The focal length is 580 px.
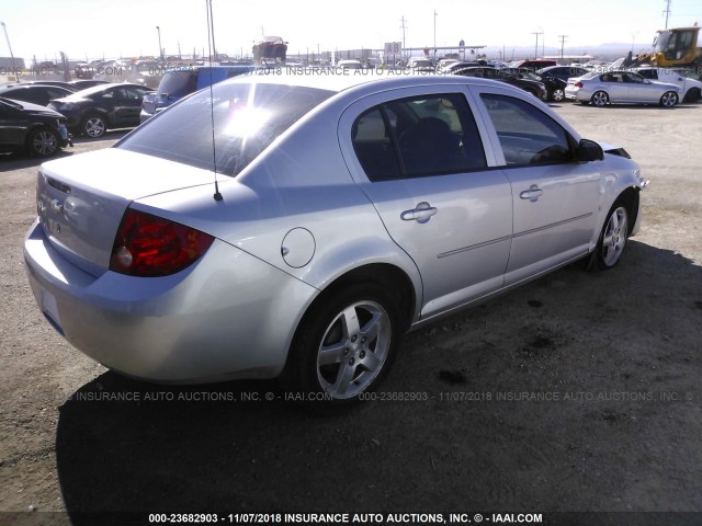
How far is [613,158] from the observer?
4730mm

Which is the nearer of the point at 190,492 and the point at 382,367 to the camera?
the point at 190,492

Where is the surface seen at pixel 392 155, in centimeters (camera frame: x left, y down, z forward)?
(-22, -57, 309)

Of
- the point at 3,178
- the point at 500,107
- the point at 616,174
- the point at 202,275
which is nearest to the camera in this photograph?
the point at 202,275

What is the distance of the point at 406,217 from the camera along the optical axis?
300 cm

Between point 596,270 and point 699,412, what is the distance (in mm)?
2115

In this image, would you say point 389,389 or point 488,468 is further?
point 389,389

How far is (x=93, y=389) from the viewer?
326 centimetres

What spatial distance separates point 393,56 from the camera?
12.1 meters

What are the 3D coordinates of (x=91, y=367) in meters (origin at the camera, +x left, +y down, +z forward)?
(1.56, 0.63, 3.48)

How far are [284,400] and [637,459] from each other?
1.71m

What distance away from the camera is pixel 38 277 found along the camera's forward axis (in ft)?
9.23

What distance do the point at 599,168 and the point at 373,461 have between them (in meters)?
3.02

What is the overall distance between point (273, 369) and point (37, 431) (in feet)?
4.18

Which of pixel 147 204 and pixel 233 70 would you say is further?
pixel 233 70

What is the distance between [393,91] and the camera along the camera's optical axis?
10.4 feet

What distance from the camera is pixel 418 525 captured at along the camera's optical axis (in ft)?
7.72

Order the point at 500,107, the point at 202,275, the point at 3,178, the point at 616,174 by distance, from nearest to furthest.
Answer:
the point at 202,275 < the point at 500,107 < the point at 616,174 < the point at 3,178

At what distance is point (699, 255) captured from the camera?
551 cm

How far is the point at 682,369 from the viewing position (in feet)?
11.5

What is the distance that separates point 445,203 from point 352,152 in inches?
25.5

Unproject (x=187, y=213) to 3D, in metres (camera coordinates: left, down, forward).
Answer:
(0.67, -0.20, 2.36)

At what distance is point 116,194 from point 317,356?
45.9 inches
